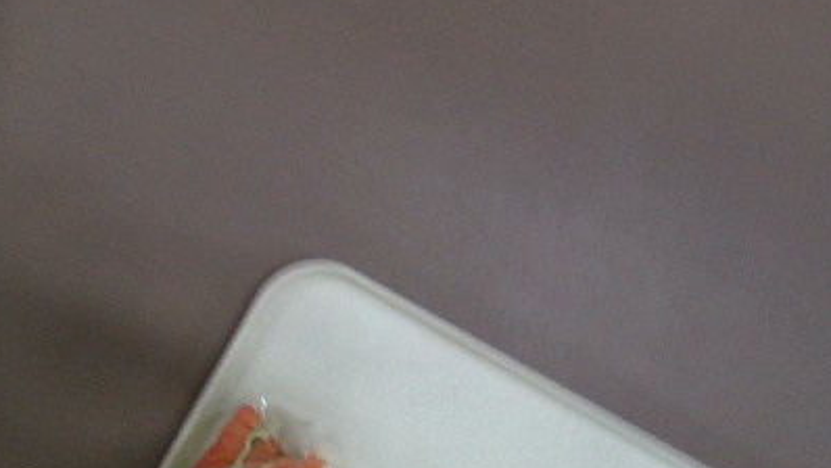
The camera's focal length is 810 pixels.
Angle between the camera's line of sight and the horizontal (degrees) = 85
